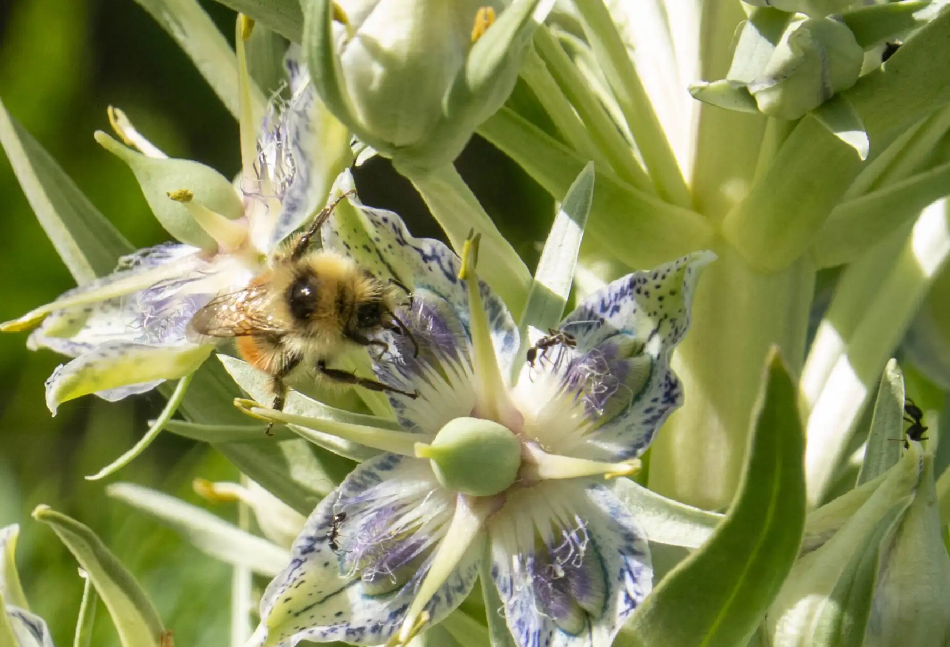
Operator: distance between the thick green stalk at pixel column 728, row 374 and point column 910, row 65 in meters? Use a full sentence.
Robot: Measured point to point, the thick green stalk at pixel column 728, row 374 and point column 910, row 65 are 0.032 m apart.
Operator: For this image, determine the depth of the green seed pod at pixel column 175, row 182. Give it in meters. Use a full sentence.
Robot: The green seed pod at pixel column 175, row 182 sits 0.148 m from the camera.
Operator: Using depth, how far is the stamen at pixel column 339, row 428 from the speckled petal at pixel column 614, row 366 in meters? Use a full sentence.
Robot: A string stretched from the stamen at pixel column 339, row 428 to the speckled petal at pixel column 614, row 366 would measure 0.021 m.
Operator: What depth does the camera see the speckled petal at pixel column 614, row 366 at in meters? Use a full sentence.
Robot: Seen from the camera, the speckled petal at pixel column 614, row 366 lies at a depth of 0.137 m.
